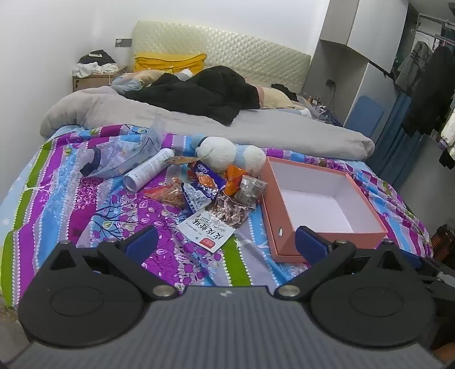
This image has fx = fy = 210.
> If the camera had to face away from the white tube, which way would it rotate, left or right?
right
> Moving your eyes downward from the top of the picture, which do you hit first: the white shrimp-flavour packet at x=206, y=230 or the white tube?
the white tube
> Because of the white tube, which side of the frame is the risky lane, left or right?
left
